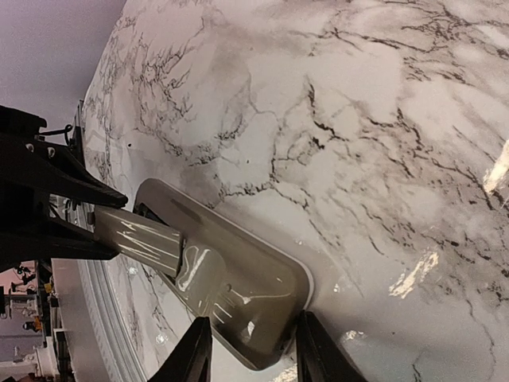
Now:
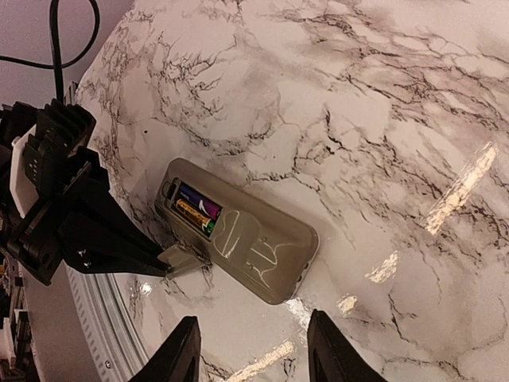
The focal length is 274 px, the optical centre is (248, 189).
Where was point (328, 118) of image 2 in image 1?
[311, 95]
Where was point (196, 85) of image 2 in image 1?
[168, 84]
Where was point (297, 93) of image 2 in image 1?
[269, 69]
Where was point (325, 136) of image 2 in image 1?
[310, 122]
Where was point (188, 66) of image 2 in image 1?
[162, 64]
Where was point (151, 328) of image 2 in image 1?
[151, 362]
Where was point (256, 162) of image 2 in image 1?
[228, 171]
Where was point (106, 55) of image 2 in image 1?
[102, 68]
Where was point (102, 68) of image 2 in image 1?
[99, 82]
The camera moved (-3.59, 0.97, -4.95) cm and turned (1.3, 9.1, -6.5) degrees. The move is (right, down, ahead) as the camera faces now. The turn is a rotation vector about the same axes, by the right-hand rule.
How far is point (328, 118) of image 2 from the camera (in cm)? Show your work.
Same point in image 1: (311, 95)
Lens distortion: too large to triangulate
Depth by eye: about 15.9 cm
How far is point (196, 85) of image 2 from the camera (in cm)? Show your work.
Same point in image 1: (168, 84)
Lens distortion: too large to triangulate
Depth by eye: about 23.9 cm
